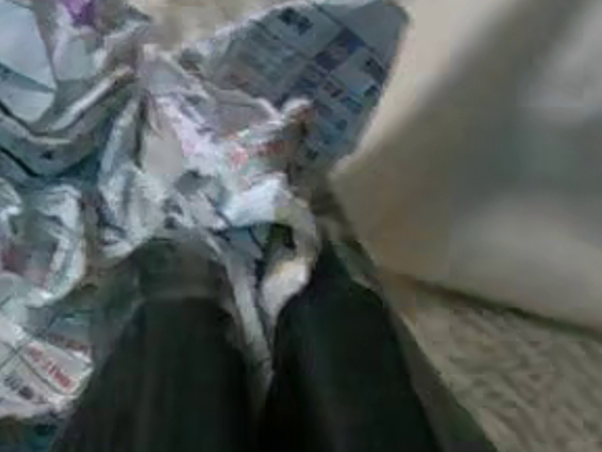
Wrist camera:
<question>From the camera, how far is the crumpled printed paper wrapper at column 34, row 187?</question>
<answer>around 0.116 m</answer>
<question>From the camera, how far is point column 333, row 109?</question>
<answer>around 0.110 m</answer>
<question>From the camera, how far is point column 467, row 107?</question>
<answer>around 0.226 m</answer>
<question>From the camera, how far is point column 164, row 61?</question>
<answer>around 0.112 m</answer>
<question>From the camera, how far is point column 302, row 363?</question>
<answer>around 0.071 m</answer>
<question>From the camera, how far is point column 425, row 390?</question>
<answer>around 0.069 m</answer>
